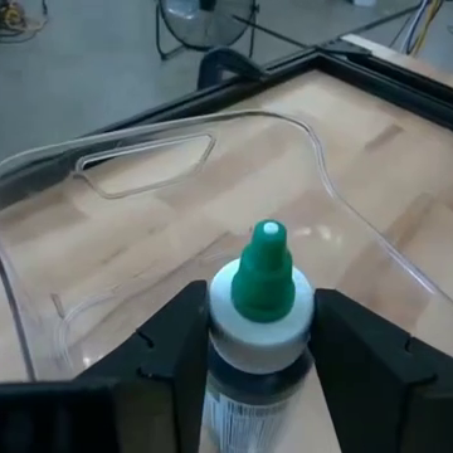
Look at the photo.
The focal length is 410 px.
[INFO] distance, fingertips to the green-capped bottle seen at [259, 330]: 1 centimetre
